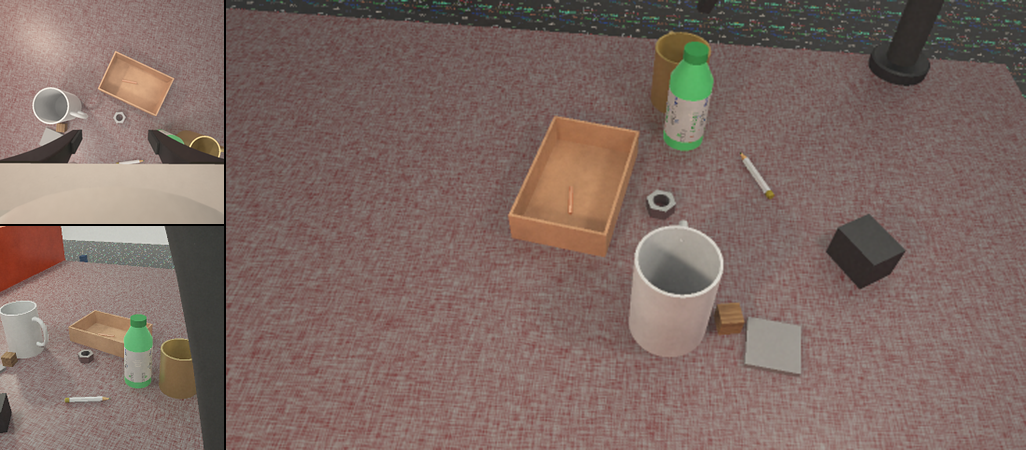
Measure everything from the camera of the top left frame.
Query: what depth is the block located at (61, 127) at
Measure in mm. Format: JSON
Result: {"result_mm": 406}
Query: From the camera, how far is the nut located at (121, 121)? Measure in mm. Format: JSON
Result: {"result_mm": 406}
Query: Along the viewing direction, how far away is pixel (37, 60)? Measure in mm. Format: JSON
Result: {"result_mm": 428}
Query: From the camera, how far is pixel (124, 92)? Measure in mm. Format: JSON
Result: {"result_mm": 418}
Query: Guess how far the tray located at (139, 92) is from the lens. Measure in mm. Format: JSON
Result: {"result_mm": 416}
Query: Length of the straight line joining the tray located at (139, 92) and the tile located at (49, 136)? Measure in mm. Format: JSON
Result: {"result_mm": 305}
Query: camera to the mug located at (56, 106) distance pls
Measure in mm. Format: JSON
Result: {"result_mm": 425}
Query: Please verify whether the lens is less than 250 millimetres from the tile located at (49, 136). Format: JSON
Result: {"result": false}
